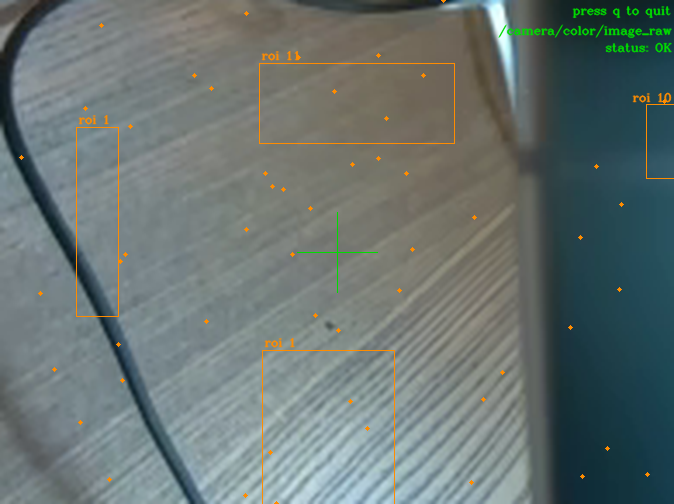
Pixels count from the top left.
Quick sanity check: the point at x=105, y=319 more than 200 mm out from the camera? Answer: Yes
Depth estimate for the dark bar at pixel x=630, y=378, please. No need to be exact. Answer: Its depth is about 48 mm.
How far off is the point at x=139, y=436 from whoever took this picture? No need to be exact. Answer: The camera is 350 mm from the point at x=139, y=436.
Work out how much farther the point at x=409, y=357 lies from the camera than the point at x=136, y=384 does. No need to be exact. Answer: The gap is 103 mm.
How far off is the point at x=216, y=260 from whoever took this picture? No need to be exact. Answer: 380 mm or so.
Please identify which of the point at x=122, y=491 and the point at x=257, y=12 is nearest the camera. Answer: The closer one is the point at x=122, y=491.
